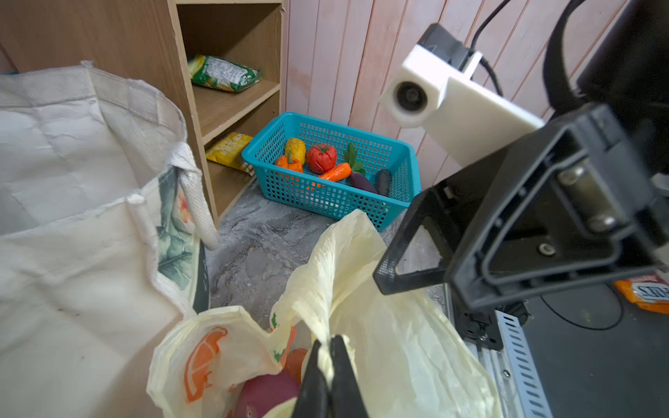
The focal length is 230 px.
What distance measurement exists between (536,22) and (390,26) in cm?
27.2

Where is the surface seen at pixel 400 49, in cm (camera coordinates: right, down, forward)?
(16.5, -34.9, 52.7)

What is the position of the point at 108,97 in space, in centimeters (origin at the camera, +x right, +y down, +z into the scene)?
(-24.8, -12.6, 26.5)

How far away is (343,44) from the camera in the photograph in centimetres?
54.9

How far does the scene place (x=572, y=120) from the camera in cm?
9.6

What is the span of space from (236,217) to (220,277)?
13.1 centimetres

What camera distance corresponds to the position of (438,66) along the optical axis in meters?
0.13

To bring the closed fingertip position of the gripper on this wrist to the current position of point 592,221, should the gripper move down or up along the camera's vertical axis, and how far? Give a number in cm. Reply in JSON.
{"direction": "up", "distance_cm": 4.9}

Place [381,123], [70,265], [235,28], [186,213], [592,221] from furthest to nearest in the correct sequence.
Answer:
[381,123], [235,28], [186,213], [70,265], [592,221]

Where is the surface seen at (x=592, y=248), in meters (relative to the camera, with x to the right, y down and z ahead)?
(0.109, 0.013, 0.096)

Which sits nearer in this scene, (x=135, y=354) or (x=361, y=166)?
(x=135, y=354)

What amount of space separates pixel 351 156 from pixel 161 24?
0.45m

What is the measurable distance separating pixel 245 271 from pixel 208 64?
1.219 ft

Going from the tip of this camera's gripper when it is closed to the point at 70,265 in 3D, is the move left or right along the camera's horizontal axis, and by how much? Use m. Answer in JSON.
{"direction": "left", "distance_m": 0.137}

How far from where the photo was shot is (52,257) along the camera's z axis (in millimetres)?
117

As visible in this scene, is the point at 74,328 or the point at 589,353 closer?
the point at 74,328

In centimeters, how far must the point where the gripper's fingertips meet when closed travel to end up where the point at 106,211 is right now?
12.9

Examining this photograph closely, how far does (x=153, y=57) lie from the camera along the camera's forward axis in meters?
0.27

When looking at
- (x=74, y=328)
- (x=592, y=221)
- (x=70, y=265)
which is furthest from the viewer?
(x=74, y=328)

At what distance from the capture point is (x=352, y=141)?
62.0 centimetres

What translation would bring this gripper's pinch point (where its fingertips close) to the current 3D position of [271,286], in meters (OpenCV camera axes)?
(-0.091, 0.057, 0.290)

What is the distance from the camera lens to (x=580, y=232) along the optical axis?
0.10m

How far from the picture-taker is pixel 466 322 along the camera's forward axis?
0.39 meters

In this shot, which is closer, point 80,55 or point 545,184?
point 545,184

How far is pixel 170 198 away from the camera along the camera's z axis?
17.5 centimetres

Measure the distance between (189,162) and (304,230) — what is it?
314mm

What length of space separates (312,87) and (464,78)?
0.56 m
